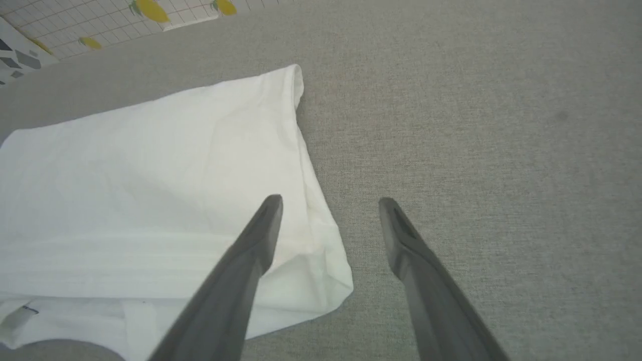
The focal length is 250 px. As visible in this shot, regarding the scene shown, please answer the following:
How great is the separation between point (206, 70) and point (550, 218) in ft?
1.080

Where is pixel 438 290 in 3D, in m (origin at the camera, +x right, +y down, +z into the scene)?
(0.031, 0.029, 0.066)

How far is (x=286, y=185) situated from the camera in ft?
0.549

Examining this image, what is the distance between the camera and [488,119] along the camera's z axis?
0.176m

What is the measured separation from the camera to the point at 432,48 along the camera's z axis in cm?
22.2

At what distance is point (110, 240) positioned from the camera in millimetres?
196

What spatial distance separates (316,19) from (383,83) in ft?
0.455

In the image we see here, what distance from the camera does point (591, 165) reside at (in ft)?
0.485

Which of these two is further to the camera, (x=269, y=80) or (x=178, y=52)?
(x=178, y=52)

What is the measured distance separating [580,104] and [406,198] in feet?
0.471

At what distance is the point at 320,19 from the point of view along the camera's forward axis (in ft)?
0.925

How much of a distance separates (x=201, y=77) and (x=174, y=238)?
0.591 feet

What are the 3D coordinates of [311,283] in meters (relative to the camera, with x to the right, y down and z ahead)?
(-0.006, 0.060, 0.144)

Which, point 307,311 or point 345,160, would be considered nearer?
point 307,311

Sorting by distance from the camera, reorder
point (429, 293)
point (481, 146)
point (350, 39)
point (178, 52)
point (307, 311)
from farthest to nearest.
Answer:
point (178, 52)
point (350, 39)
point (481, 146)
point (307, 311)
point (429, 293)

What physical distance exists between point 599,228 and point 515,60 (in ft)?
0.464

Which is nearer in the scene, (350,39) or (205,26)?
(350,39)

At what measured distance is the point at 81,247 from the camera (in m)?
0.200

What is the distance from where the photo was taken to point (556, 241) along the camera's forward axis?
135 mm

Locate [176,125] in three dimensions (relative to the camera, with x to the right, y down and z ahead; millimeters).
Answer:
(-121, -46, 205)

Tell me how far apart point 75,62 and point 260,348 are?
523 mm

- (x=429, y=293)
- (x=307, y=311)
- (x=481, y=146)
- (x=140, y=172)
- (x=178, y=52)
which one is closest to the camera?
(x=429, y=293)

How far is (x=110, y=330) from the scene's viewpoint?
0.554ft
